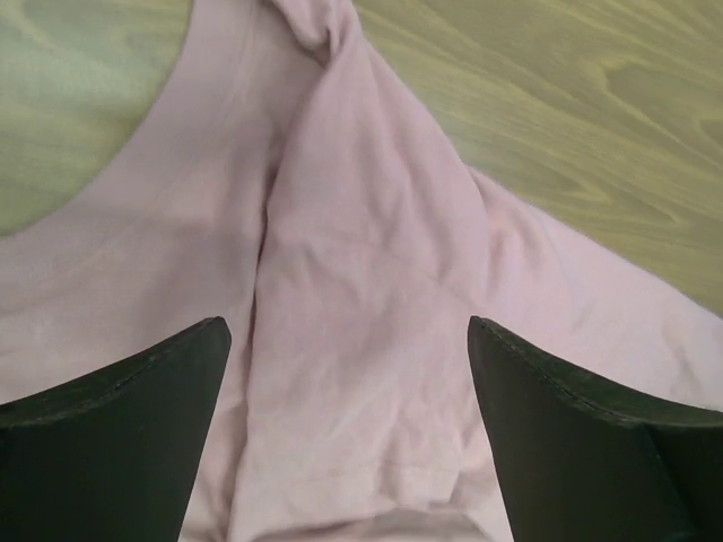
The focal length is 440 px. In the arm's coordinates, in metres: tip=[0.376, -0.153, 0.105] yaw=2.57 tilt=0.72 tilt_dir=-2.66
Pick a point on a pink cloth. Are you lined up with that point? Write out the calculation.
Pink cloth: at (287, 198)
Spot straight below the gripper: (283, 264)
Error right in the image ≈ 0.003 m
Error up in the image ≈ 0.034 m
Image right, in the arm's axes = (cos(yaw), sin(yaw)) = (cos(2.57), sin(2.57)) = (-0.841, 0.541)
Image up, in the arm's axes = (-sin(yaw), cos(yaw)) = (-0.541, -0.841)
Move = error right * image right + error up * image up = 0.003 * (-0.841, 0.541) + 0.034 * (-0.541, -0.841) = (-0.021, -0.027) m
New position = tip + move = (0.376, -0.153) + (-0.021, -0.027) = (0.355, -0.180) m
Distance to move = sqrt((-0.021)^2 + (-0.027)^2) = 0.034 m
Lined up (within 0.02 m)? 0.034 >= 0.02, so no
